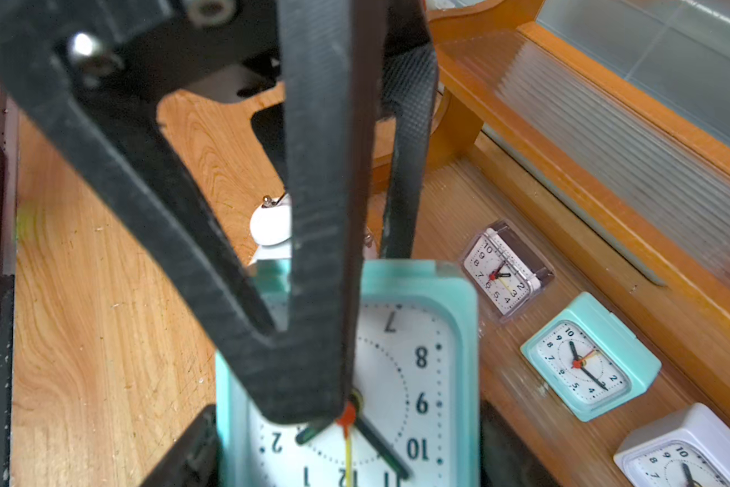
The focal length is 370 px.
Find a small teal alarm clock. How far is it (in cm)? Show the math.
Position in the image: (586, 352)
Edges: (556, 392), (628, 328)
Span in pixels = √((628 − 556)² + (392 − 328)²) = 96 px
True span ≈ 6.6 cm
Depth = focal length × true span / span in pixels = 370 × 6.6 / 96 = 25.4 cm
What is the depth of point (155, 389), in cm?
25.8
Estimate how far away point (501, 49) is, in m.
0.314
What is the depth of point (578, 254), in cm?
37.2
